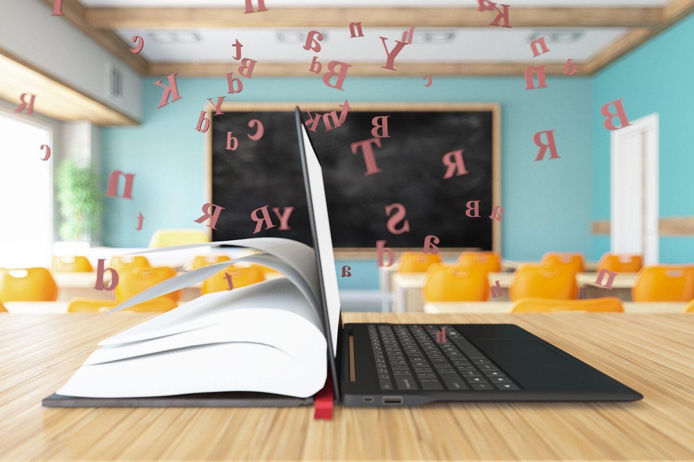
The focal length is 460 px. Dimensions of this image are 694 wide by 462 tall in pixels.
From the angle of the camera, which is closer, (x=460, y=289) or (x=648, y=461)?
(x=648, y=461)

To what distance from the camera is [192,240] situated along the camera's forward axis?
6.02 m

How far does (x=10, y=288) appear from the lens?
273cm

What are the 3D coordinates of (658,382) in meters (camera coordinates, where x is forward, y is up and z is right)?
(0.51, -0.17, 0.34)

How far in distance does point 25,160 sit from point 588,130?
724 centimetres

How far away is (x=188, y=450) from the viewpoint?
0.35 m

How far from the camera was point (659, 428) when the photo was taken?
38 centimetres

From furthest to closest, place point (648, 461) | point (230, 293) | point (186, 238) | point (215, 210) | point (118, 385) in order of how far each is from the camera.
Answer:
point (186, 238) → point (215, 210) → point (230, 293) → point (118, 385) → point (648, 461)

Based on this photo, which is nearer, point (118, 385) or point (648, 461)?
point (648, 461)

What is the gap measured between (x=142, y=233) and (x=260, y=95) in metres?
2.48

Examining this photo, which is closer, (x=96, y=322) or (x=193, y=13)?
(x=96, y=322)

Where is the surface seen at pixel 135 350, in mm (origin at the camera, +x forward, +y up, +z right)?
(431, -112, -198)

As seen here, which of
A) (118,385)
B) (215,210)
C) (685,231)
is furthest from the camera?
(685,231)

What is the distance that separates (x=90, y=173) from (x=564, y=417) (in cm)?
638

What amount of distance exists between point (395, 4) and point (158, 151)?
368 cm

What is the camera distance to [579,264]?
13.5 feet

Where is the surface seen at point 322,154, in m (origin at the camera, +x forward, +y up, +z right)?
(6.27, 1.04, -0.34)

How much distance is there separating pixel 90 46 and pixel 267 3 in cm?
207

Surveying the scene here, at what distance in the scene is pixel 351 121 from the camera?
6371 mm

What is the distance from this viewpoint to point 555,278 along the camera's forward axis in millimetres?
2803

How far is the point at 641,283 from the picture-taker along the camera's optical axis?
2.73 m

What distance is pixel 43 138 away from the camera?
5.72 m

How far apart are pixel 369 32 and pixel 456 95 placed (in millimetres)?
1706
